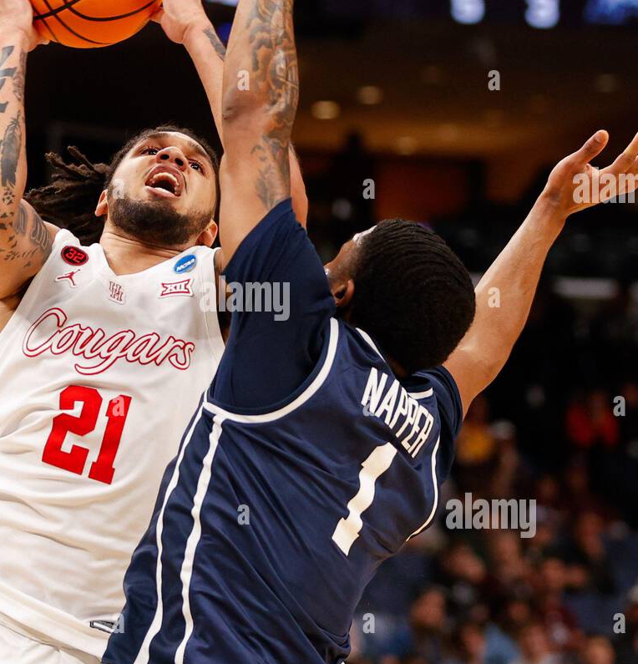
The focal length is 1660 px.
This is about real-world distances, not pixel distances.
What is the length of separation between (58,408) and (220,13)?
9.56 m

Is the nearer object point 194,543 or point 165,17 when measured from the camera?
point 194,543

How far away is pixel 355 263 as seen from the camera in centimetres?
314

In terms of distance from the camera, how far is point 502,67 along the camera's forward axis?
682 inches

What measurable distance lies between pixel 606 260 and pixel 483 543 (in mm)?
6240

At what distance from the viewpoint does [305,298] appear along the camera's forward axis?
287cm

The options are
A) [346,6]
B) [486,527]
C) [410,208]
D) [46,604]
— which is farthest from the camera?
[410,208]

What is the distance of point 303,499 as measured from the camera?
9.59 feet

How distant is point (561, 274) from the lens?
53.8 ft

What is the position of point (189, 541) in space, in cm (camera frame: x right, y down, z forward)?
(-23, 37, 291)

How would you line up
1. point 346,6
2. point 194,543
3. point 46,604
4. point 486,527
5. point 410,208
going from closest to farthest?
point 194,543
point 46,604
point 486,527
point 346,6
point 410,208

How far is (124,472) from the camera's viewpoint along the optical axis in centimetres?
349

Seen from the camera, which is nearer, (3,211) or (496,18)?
(3,211)

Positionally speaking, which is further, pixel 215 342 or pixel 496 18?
pixel 496 18

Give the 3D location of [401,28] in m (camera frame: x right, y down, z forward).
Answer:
(0.78, -2.87, 15.73)

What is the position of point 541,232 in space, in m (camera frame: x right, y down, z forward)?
(0.52, -0.23, 3.94)

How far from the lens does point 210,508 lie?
2.91 meters

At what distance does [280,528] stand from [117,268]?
104 cm

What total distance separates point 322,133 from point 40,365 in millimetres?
16901

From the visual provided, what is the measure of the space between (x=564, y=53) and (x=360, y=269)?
14.3 meters

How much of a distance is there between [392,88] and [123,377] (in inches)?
592

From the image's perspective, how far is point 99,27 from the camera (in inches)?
149

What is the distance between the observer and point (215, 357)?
3.64m
